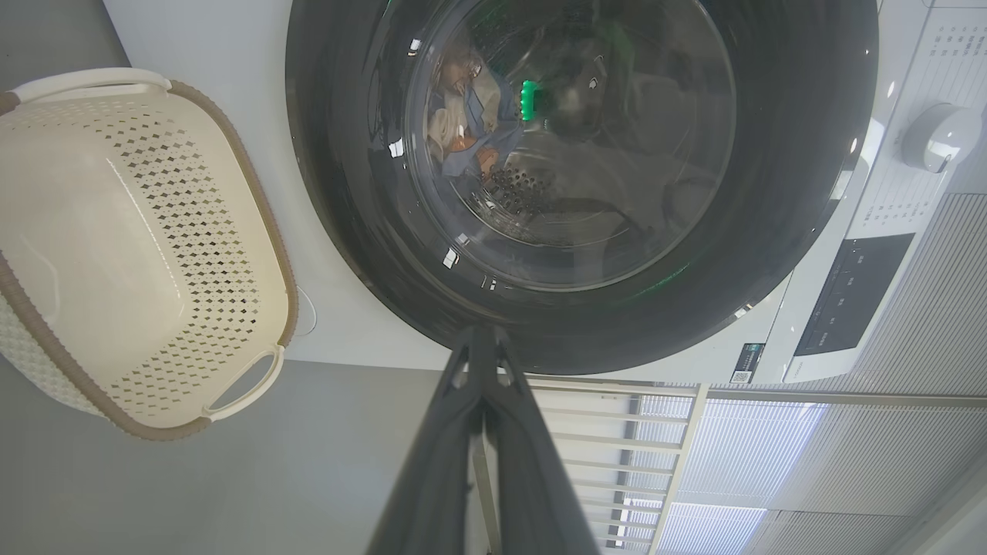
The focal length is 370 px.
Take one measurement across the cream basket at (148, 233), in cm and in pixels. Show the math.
True size ~ 28.6 cm
Opposite edges: (148, 72), (148, 438)
Apparent size = 438 - 72 = 366 px
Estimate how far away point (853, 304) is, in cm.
36.1
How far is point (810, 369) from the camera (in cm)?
40.9
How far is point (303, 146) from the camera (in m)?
0.326
